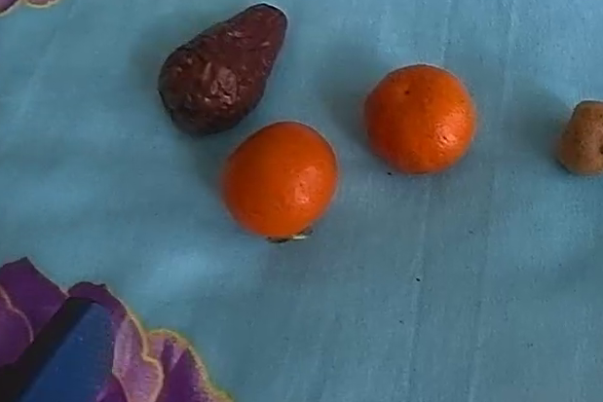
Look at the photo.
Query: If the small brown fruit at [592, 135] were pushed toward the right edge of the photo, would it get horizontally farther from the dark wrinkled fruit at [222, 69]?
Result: Yes
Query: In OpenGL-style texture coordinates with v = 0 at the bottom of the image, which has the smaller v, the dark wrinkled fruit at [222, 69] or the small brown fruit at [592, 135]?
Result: The small brown fruit
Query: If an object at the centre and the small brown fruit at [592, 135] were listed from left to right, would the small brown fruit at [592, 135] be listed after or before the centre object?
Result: After
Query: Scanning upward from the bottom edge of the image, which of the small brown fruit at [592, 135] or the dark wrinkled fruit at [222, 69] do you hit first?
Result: The small brown fruit
